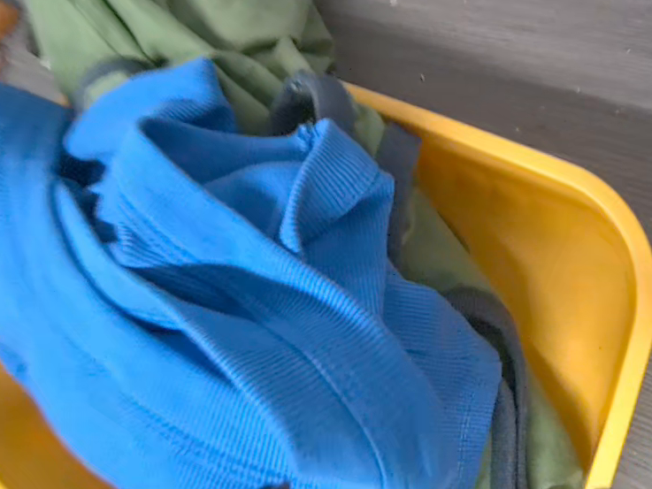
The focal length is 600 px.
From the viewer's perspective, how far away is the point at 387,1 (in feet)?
1.17

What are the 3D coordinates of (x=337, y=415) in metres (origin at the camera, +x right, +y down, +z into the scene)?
(0.005, 0.040, 0.159)

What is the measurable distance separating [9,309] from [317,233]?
13.5 cm

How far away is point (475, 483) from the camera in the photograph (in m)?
0.24

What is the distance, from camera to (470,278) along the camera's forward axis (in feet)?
0.86

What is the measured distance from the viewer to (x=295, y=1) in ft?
1.08

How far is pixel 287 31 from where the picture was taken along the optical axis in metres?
0.31

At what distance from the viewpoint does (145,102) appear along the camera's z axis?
27.4cm

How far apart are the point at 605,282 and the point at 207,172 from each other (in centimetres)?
18.0

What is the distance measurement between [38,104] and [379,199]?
188mm

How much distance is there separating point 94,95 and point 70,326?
0.371ft

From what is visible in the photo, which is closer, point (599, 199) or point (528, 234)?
point (599, 199)

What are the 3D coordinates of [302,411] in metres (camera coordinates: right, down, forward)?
(-0.004, 0.038, 0.157)

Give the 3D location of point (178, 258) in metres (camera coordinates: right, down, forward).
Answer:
(-0.046, 0.003, 0.214)

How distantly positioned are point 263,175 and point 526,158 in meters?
0.10

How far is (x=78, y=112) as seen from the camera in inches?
12.86

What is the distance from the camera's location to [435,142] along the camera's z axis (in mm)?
265

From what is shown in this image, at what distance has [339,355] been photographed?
17.1 centimetres

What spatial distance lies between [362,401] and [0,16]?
20.24 inches
